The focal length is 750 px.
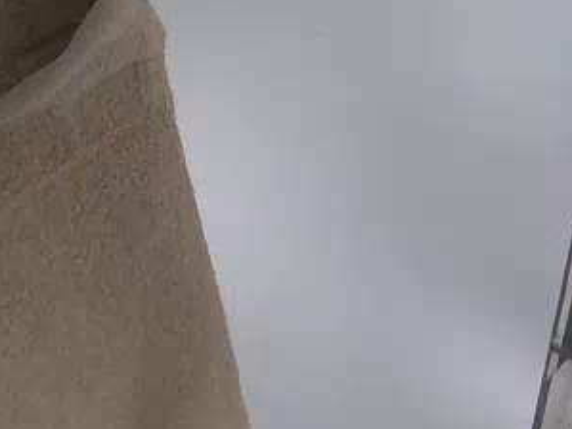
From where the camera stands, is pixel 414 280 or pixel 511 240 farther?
pixel 511 240

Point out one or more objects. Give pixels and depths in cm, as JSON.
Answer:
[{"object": "towel", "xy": [83, 349], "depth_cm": 28.4}]

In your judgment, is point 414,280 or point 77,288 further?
point 414,280

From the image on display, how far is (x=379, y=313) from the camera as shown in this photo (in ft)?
1.52

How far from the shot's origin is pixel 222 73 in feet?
0.94

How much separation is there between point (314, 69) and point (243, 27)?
0.172 feet

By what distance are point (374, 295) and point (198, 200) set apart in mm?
177

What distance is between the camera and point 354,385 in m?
0.47

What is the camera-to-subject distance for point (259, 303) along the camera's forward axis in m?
0.37

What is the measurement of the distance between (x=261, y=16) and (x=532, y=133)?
0.29 metres

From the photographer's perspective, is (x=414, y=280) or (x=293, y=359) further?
(x=414, y=280)

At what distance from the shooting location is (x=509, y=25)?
0.45 meters

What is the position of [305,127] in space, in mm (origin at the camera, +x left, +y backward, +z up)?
(-8, -340, 39)

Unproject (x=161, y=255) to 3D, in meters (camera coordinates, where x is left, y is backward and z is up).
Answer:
(0.049, -0.295, -0.016)

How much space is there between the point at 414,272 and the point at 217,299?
7.24 inches

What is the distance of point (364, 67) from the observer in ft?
1.17

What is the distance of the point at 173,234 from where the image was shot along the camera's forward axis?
11.57 inches

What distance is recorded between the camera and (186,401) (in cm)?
33.4
